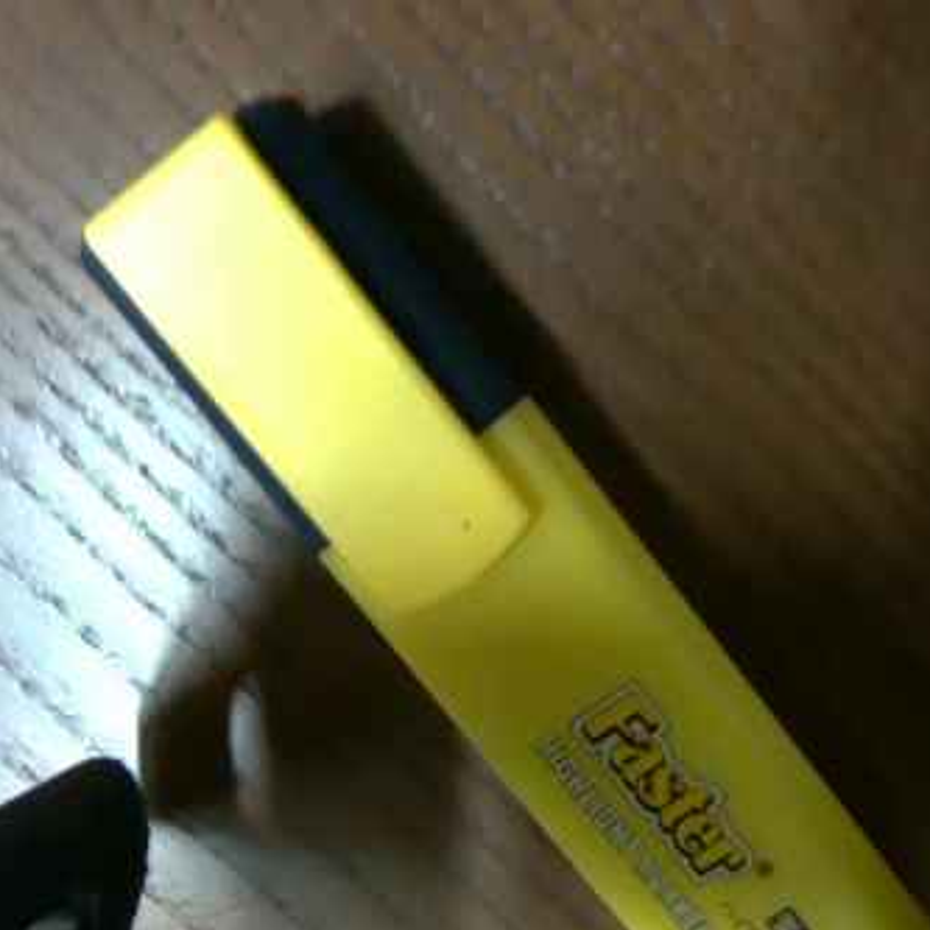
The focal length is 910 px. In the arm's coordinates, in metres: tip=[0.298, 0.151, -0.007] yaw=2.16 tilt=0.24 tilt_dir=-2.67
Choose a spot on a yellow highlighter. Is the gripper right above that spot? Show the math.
Yellow highlighter: at (425, 478)
Where the gripper would land: (562, 831)
Offset right in the picture: about -0.011 m
Offset up in the picture: about 0.039 m
Picture right, in the arm's axes = (cos(yaw), sin(yaw)) = (cos(2.16), sin(2.16)) = (-0.556, 0.831)
Picture up, in the arm's axes = (-sin(yaw), cos(yaw)) = (-0.831, -0.556)
Move = offset right * picture right + offset up * picture up = -0.011 * (-0.556, 0.831) + 0.039 * (-0.831, -0.556) = (-0.026, -0.031) m
New position = tip + move = (0.298, 0.151) + (-0.026, -0.031) = (0.272, 0.120) m
Length of the move = sqrt((-0.026)^2 + (-0.031)^2) = 0.040 m
Lined up (within 0.02 m)? 0.040 >= 0.02, so no
